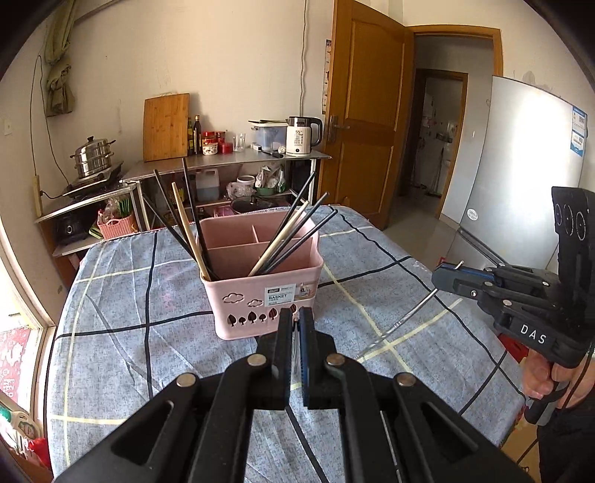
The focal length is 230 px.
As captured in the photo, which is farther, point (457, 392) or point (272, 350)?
point (457, 392)

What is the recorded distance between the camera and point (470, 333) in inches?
11.83

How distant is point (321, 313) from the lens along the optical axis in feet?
1.14

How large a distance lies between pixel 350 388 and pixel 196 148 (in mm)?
1573

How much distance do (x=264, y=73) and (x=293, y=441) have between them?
179.1 centimetres

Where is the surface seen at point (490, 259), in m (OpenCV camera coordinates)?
(0.843, 0.015, 0.715)

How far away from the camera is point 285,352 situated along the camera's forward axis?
0.08m

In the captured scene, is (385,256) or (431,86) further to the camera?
(431,86)

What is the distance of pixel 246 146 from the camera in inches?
56.84

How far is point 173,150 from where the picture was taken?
47.34 inches

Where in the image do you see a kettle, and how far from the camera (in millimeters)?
(303,136), 1159 millimeters

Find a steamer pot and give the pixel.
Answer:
(93, 156)

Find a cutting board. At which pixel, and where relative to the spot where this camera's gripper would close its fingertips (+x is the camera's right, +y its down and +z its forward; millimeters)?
(166, 126), offset (-803, -847, 982)

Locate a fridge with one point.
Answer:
(521, 167)

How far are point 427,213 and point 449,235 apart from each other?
55.6 centimetres

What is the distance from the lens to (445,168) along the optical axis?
311.1cm

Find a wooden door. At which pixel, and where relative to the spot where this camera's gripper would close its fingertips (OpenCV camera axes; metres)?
(368, 112), offset (0.522, -1.041, 1.184)

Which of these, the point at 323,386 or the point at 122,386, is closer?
the point at 323,386

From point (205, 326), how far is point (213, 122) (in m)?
1.45

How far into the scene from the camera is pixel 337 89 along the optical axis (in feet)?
3.75

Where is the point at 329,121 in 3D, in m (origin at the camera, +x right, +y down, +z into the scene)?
(0.222, -0.849, 1.263)

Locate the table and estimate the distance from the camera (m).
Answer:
[130, 297], 0.326 m

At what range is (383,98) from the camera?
1.28 meters
